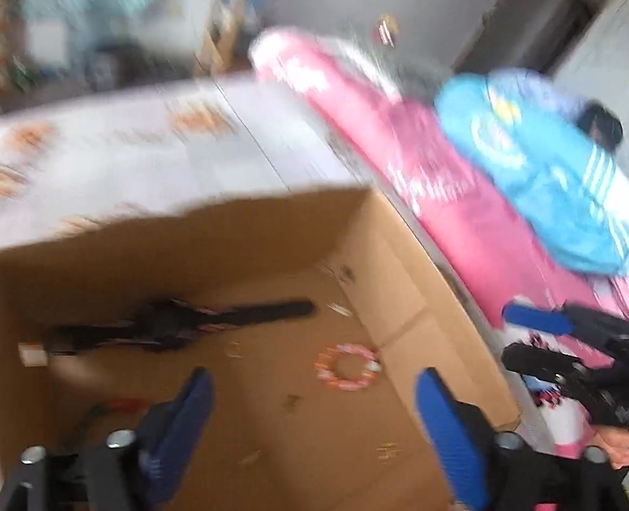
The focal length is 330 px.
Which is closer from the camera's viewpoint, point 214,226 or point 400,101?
point 214,226

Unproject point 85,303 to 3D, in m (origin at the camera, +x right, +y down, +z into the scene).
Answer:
(-0.162, 0.029, 0.190)

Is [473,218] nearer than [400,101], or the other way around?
[473,218]

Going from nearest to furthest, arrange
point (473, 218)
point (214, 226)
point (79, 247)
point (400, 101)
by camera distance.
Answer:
point (79, 247)
point (214, 226)
point (473, 218)
point (400, 101)

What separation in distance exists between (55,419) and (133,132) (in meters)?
0.37

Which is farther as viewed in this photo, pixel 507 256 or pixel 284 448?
pixel 507 256

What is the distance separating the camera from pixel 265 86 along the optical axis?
54.5 cm

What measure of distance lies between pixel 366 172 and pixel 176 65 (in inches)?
64.30

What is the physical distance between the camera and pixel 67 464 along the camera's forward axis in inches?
2.38

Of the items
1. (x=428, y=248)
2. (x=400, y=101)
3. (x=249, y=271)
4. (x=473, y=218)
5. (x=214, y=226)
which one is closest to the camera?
(x=214, y=226)

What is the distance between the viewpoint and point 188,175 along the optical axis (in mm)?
359

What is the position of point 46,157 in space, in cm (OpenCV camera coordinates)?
(-34.0, -13.8, 30.6)

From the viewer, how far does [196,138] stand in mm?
411

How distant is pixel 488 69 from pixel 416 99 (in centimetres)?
221.7

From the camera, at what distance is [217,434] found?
20.6cm

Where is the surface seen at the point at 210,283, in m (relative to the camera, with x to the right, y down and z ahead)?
(-0.083, 0.021, 0.254)

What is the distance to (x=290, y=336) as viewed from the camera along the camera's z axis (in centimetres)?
27.6

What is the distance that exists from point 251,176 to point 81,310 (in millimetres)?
256

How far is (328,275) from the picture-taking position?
0.33 m

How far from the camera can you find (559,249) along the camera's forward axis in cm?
53.0

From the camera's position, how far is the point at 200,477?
18.2 cm

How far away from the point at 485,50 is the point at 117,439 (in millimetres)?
2884

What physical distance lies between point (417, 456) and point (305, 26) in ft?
7.01
